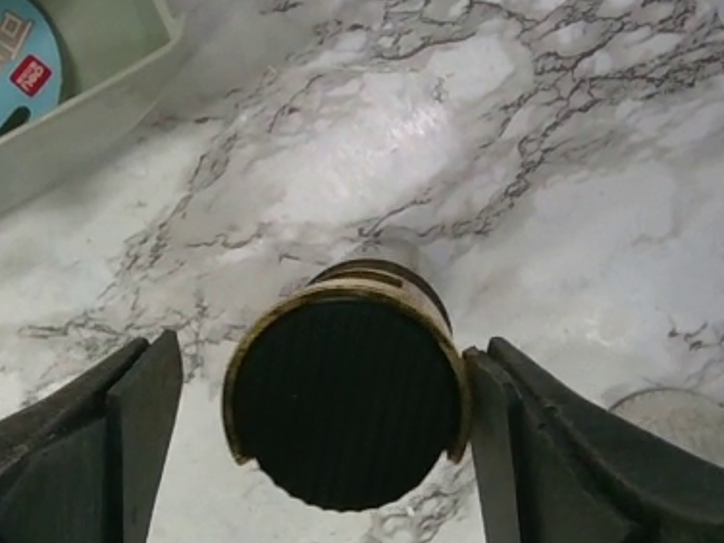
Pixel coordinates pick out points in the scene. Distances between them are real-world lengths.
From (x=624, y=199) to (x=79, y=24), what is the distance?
211 mm

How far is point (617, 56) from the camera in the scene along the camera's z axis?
0.289m

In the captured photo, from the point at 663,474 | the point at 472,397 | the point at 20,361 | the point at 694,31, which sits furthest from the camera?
the point at 20,361

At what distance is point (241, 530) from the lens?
0.313m

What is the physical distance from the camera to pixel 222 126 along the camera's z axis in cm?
29.9

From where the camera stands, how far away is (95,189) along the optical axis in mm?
303

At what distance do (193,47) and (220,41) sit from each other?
0.036ft

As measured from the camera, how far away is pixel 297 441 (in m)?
0.140

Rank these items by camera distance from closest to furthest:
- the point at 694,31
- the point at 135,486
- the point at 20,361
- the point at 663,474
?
the point at 663,474 → the point at 135,486 → the point at 694,31 → the point at 20,361

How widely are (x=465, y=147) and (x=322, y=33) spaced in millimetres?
71

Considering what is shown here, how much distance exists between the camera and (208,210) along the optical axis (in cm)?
30.2

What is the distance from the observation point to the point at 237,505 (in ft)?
1.024

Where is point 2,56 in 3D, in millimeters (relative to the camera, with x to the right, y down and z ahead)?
(-126, -75, 260)

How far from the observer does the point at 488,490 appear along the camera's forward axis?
136mm

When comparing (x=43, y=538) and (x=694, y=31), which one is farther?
(x=694, y=31)

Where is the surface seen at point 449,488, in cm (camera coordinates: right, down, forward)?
(3.5, 8.8, 30.7)

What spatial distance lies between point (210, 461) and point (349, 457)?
0.613ft

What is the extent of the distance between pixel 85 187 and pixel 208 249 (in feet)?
0.185

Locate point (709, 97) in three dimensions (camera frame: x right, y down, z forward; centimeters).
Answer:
(13.4, -6.7, 28.9)

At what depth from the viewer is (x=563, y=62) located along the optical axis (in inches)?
11.45

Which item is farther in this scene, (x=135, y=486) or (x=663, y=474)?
(x=135, y=486)

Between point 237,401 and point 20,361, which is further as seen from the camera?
point 20,361
